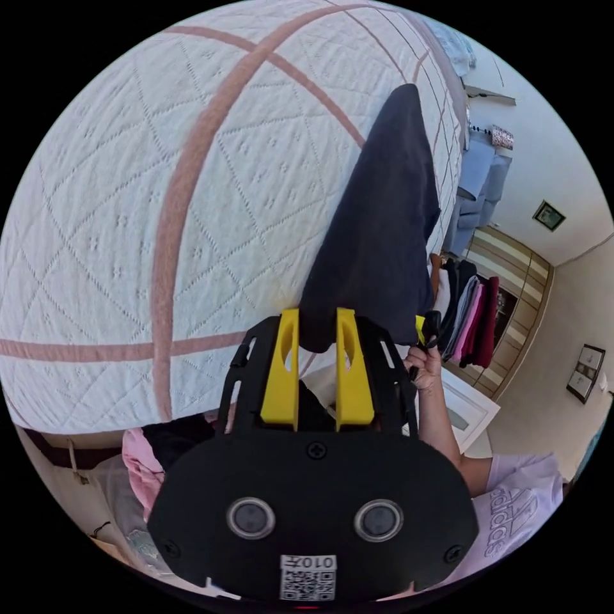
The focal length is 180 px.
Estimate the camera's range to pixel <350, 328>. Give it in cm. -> The camera is 10.4 cm from pixel <350, 328>.
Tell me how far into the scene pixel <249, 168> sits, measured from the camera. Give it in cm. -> Looks like 6.8 cm.
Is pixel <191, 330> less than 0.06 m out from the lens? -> No
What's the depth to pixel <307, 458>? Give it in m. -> 0.044 m.
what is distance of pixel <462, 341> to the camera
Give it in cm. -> It's roughly 42.9 cm from the lens.
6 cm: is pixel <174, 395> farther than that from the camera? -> Yes
